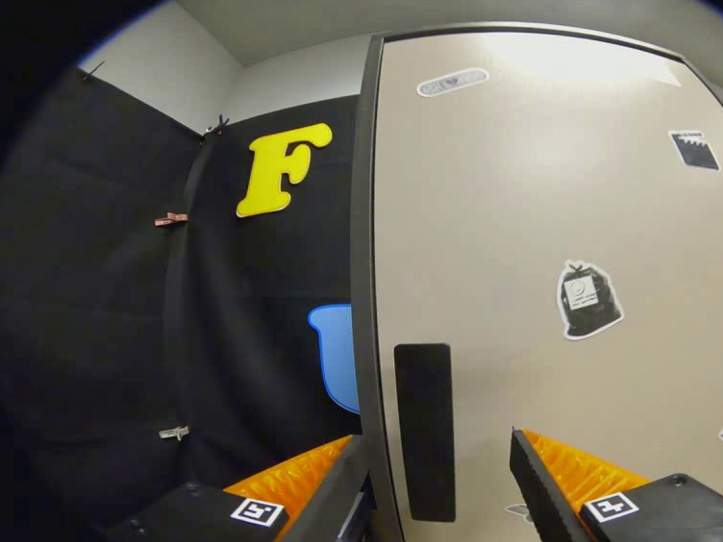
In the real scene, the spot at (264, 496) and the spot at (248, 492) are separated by 0.6 cm, point to point.
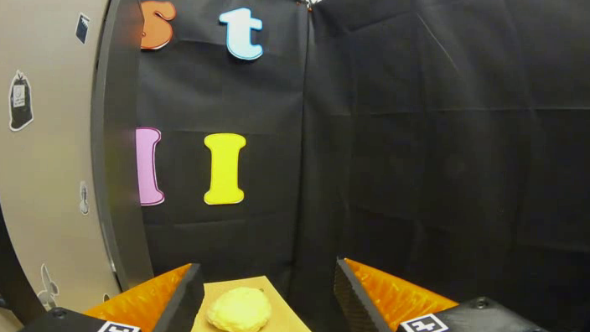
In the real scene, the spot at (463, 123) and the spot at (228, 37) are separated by 92.3 cm, point to point.
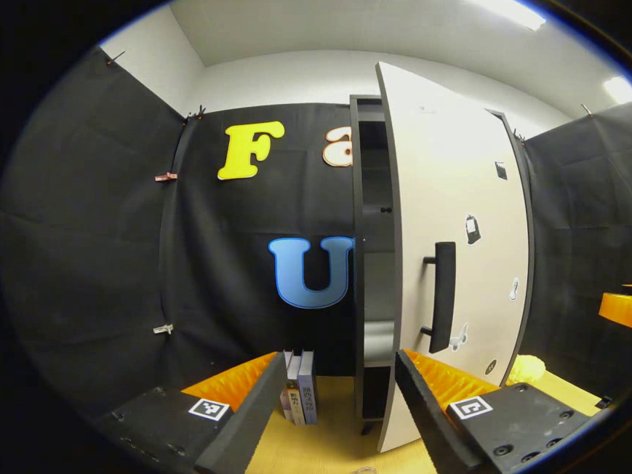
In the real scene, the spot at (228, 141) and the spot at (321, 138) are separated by 41.6 cm, point to point.
